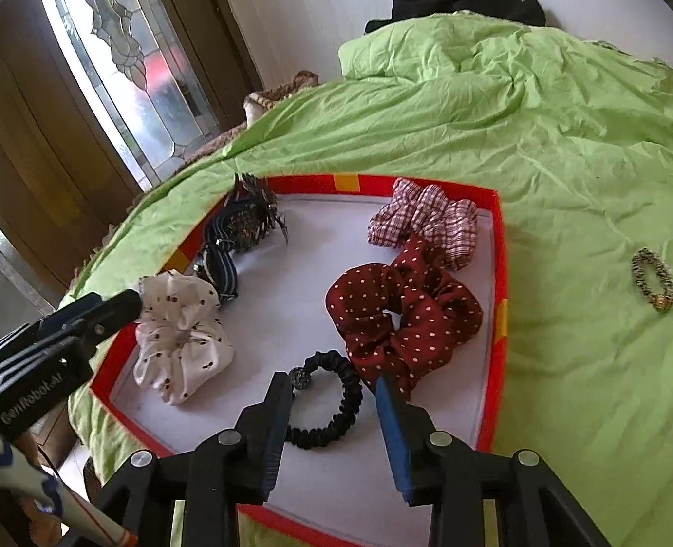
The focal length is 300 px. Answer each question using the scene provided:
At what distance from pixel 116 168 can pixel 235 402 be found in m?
0.879

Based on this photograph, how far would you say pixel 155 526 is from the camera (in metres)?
0.042

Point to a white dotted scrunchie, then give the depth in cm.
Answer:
[182,343], 18.5 cm

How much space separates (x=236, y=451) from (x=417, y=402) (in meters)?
0.108

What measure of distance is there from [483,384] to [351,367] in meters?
0.075

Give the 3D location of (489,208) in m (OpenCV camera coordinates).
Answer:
(0.129, -0.058, 0.227)

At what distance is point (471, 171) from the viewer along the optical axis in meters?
0.289

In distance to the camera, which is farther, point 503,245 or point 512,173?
point 512,173

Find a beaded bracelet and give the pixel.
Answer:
(652,279)

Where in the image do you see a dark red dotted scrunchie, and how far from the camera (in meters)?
[401, 318], 0.161 meters

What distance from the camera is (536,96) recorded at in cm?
32.7

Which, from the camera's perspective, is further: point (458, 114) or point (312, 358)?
point (458, 114)

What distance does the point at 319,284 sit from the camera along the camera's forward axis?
0.703 ft

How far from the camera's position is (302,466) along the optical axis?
5.28 inches

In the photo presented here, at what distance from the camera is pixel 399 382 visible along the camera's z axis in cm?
13.8

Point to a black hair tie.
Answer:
(338, 406)

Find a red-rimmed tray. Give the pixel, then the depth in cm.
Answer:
(499, 279), 17.2 cm

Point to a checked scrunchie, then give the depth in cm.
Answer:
(425, 221), 19.9 cm

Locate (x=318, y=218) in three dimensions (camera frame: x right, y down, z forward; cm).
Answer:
(-1.6, -5.0, 26.8)

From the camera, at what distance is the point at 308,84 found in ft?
2.025

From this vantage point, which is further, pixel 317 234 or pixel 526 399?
pixel 317 234

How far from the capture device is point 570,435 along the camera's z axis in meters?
0.110

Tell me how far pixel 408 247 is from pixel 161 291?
16.3cm
